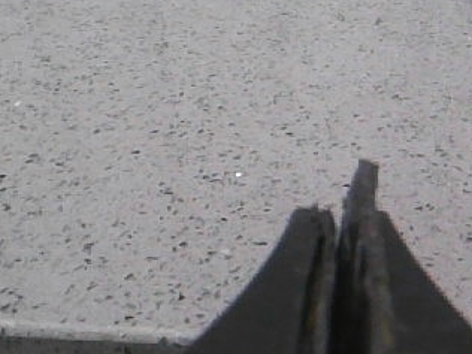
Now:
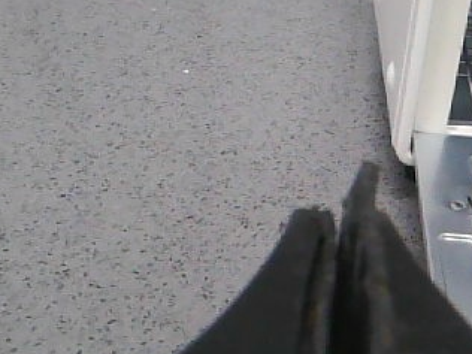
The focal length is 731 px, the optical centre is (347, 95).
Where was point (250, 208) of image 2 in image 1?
[346, 11]
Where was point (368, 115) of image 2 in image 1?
out of view
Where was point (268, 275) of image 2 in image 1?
on the gripper
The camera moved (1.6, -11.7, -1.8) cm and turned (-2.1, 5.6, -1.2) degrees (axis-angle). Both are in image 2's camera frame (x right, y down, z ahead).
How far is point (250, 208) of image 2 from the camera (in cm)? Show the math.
Same point in image 1: (346, 11)
Lens distortion: small
Without the rotation = (346, 11) rotated by (2.1, -5.6, 1.2) degrees = (276, -18)
Parallax in y = -18 - 208 = -226 px
Pixels from centre = -18 - 95 = -113 px
Depth = (focal length * move down - pixels from centre * move ahead) / parallax = (731 * (-11.7) - (-113) * (-1.8)) / (-226) = (-8552.7 - 203.4) / (-226) = -8756.1 / (-226) = 38.7 cm
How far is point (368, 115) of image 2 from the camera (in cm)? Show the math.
Same point in image 1: out of view, so can't triangulate
Estimated depth ~ 47.5 cm
